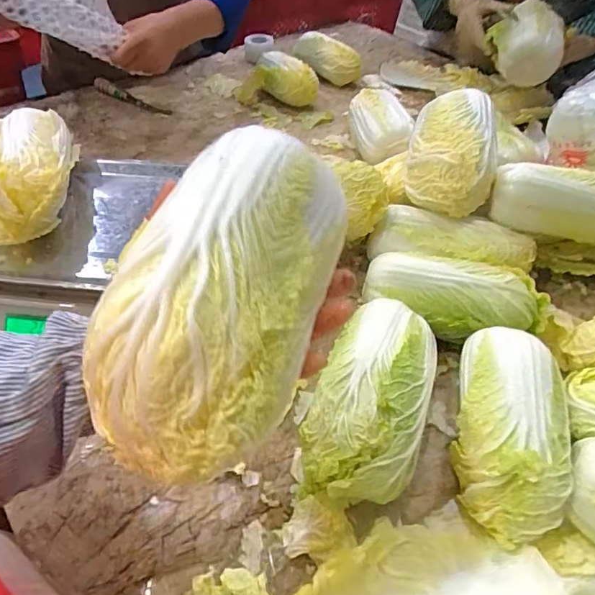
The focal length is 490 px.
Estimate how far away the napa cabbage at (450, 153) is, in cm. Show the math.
Edge pixels: (454, 90), (454, 218)
Physical span ≈ 16.8 cm
Span in the image = 218 − 90 = 128 px
Depth = focal length × physical span ÷ span in the image = 490 × 16.8 ÷ 128 = 64.3 cm
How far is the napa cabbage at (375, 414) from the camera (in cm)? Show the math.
Edge pixels: (404, 304), (337, 503)
Physical span ≈ 20.8 cm
Span in the image = √((404 − 337)² + (503 − 304)²) = 210 px
Depth = focal length × physical span ÷ span in the image = 490 × 20.8 ÷ 210 = 48.5 cm
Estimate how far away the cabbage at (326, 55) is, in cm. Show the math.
Edge pixels: (297, 39), (360, 76)
Physical span ≈ 16.4 cm
Span in the image = √((360 − 297)² + (76 − 39)²) = 73 px
Depth = focal length × physical span ÷ span in the image = 490 × 16.4 ÷ 73 = 110.1 cm
